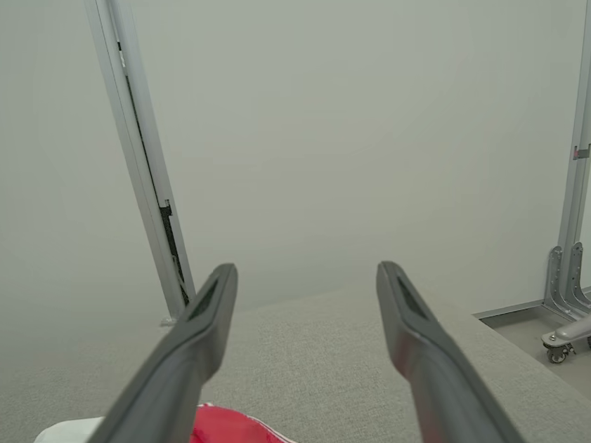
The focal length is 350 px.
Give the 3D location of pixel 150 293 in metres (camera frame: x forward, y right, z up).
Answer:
(0.758, -0.318, -0.158)

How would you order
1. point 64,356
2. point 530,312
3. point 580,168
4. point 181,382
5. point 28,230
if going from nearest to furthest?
point 181,382 < point 64,356 < point 28,230 < point 580,168 < point 530,312

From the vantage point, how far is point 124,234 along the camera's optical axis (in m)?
0.719

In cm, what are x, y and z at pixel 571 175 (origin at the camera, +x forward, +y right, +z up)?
(88.7, 72.2, 12.0)

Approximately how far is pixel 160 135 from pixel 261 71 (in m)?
0.238

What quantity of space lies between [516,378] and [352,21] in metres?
0.688

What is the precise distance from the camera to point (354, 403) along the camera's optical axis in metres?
0.302

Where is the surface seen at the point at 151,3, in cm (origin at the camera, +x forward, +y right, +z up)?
(64.7, -26.0, 39.3)

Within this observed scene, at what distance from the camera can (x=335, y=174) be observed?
781 millimetres

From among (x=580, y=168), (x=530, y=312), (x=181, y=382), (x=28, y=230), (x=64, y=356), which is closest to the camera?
(x=181, y=382)

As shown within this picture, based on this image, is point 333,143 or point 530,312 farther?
point 530,312

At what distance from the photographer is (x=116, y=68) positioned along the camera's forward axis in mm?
655

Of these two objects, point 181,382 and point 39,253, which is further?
point 39,253

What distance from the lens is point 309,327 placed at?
438 mm

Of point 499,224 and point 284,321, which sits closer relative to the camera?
point 284,321

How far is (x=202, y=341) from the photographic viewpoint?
0.255 ft

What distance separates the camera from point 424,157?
810 millimetres

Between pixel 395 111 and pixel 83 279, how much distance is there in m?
0.756

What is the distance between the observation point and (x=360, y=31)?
72.2 centimetres

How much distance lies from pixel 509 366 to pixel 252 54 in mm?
667

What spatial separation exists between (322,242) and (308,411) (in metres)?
0.531

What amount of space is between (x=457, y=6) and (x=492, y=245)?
570 mm

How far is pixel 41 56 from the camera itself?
62.4cm
